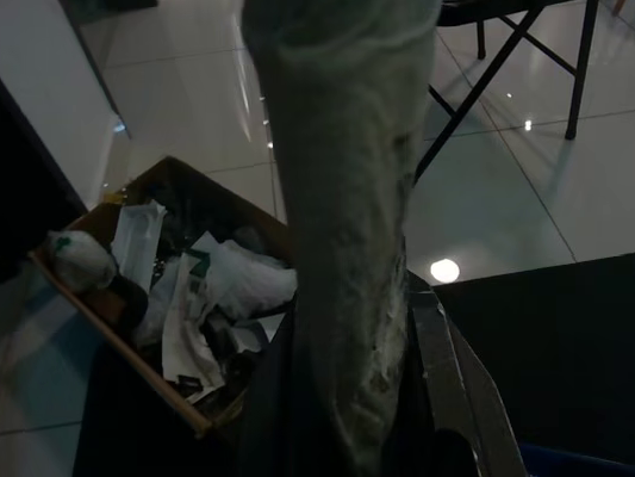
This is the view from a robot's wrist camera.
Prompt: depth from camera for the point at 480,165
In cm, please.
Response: 94.5 centimeters

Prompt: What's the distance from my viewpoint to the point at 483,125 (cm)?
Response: 101.1 centimeters

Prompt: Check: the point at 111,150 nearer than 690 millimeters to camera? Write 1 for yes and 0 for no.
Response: 0

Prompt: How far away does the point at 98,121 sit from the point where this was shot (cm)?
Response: 94.8 centimeters

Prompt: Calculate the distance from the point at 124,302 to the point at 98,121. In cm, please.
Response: 47.3 centimeters

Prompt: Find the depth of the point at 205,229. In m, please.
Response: 0.741 meters

